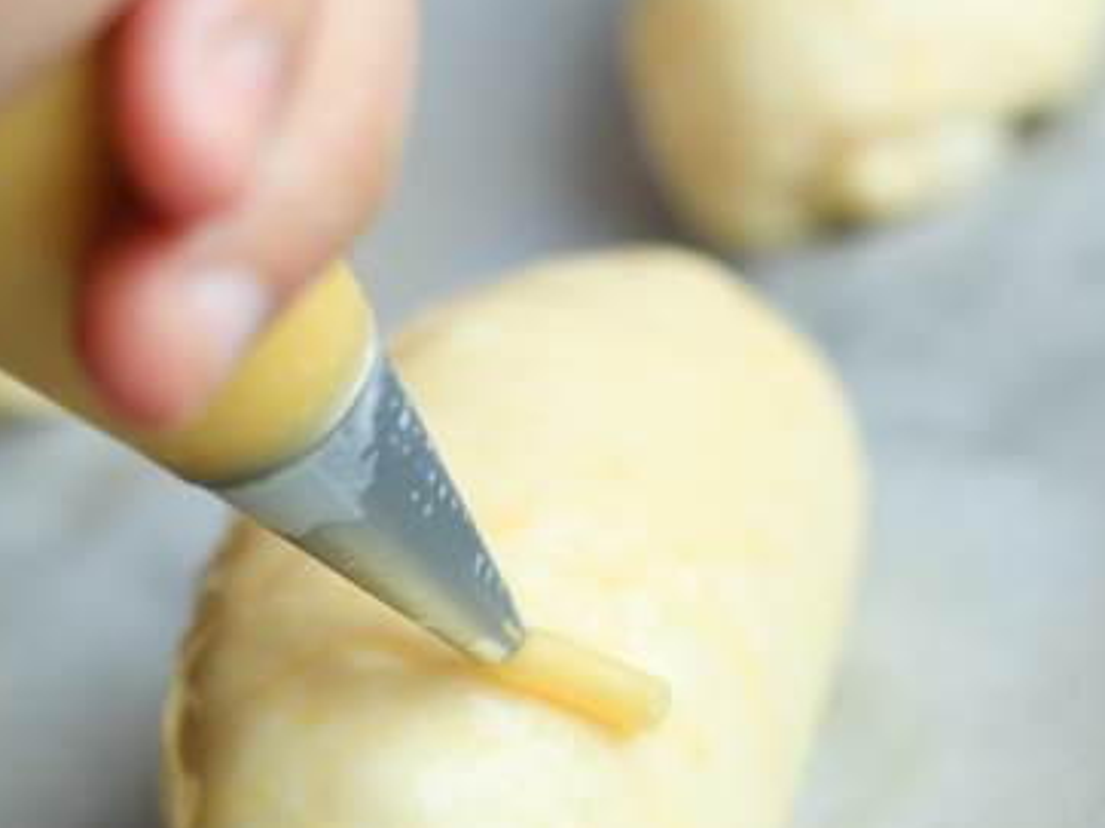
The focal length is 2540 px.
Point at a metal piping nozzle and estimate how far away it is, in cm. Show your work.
Pixel: (389, 520)
Edge pixels: (312, 441), (517, 649)
Apparent size = sqrt((517 - 312)^2 + (649 - 441)^2) = 292 px
Physical size ≈ 2.6 cm
Depth = focal length * physical size / apparent size = 2540 * 2.6 / 292 = 22.6 cm
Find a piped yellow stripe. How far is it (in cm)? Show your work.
Pixel: (587, 682)
Edge pixels: (486, 667), (663, 710)
Apparent size = sqrt((663 - 486)^2 + (710 - 667)^2) = 182 px
Physical size ≈ 1.9 cm
Depth = focal length * physical size / apparent size = 2540 * 1.9 / 182 = 26.5 cm
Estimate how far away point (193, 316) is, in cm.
19.5
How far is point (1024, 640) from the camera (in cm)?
34.4
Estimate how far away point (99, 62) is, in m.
0.19
